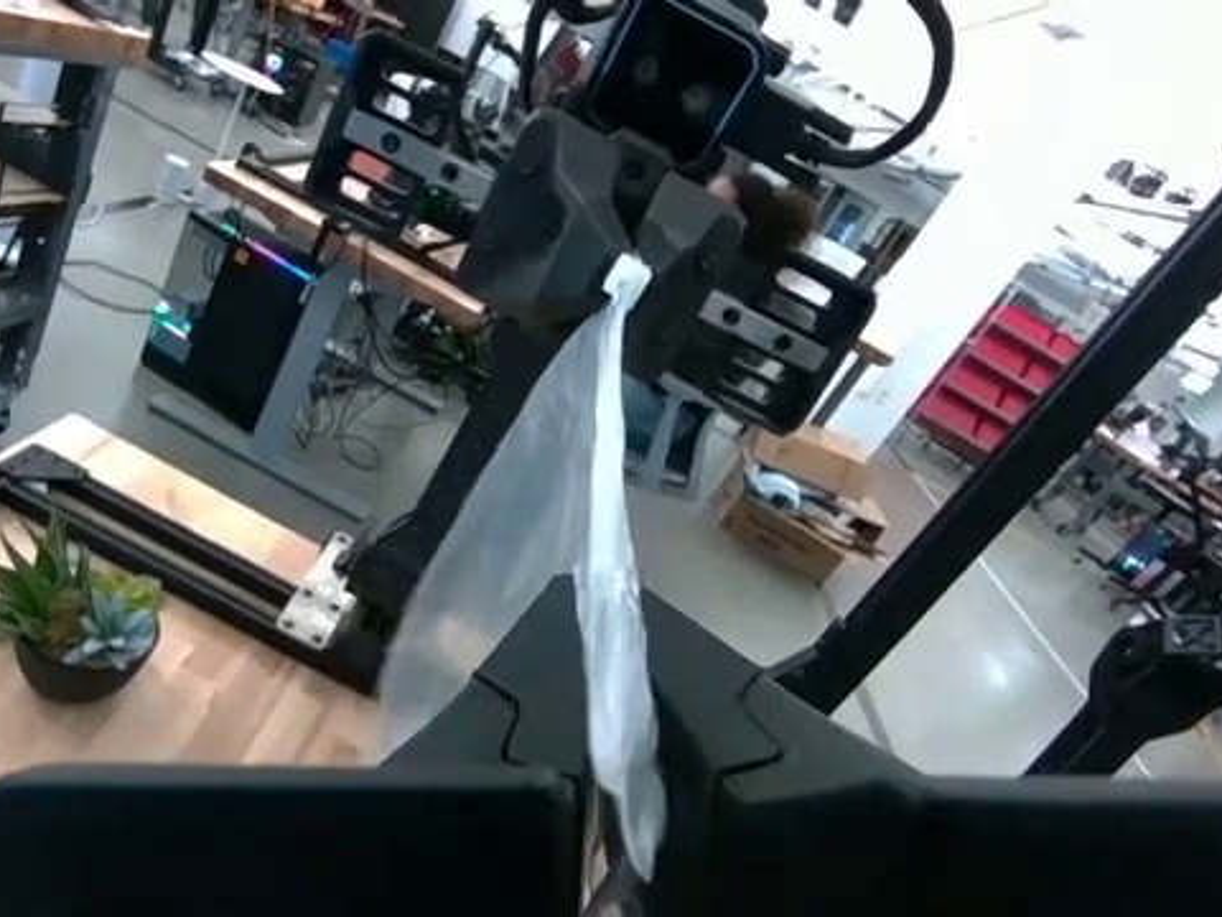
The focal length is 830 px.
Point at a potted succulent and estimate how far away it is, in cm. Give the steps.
Position in the image: (72, 610)
Edge pixels: (20, 669), (91, 560)
Span in pixels = sqrt((91 - 20)^2 + (669 - 560)^2) = 130 px
Real span ≈ 9.3 cm
Distance from the camera = focal length * real span / span in pixels = 830 * 9.3 / 130 = 59.4 cm
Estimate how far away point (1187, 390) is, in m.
4.593
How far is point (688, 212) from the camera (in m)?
0.241
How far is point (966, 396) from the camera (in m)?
4.920
